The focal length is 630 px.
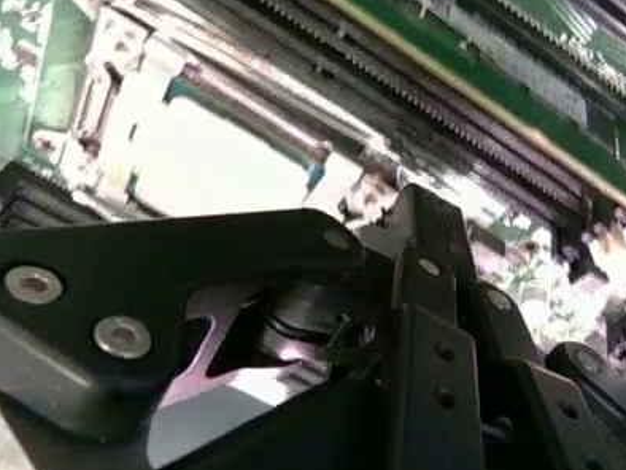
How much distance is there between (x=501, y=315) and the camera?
119 mm

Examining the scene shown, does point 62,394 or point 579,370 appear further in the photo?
point 579,370

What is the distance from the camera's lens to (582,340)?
0.615 ft

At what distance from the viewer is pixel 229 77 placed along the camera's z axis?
0.153 m

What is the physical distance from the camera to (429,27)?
0.108 meters

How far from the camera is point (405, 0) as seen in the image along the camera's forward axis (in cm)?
10.9

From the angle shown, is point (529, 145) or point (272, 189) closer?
point (529, 145)

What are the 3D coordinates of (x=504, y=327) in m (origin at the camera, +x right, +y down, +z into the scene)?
(0.036, 0.017, 0.115)

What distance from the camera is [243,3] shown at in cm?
13.9

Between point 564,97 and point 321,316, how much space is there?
6.2cm

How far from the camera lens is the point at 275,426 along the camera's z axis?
77 millimetres

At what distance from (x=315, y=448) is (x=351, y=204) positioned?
0.326 feet

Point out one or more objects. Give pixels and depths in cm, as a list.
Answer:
- cpu (212, 154): 16.6 cm

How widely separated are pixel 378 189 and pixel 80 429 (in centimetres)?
10.5

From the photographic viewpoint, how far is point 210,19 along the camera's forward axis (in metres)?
0.146

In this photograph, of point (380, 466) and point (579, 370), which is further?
point (579, 370)

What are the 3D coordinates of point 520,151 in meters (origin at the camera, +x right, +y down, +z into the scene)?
(0.048, -0.019, 0.142)

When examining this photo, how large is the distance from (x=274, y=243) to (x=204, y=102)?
64mm
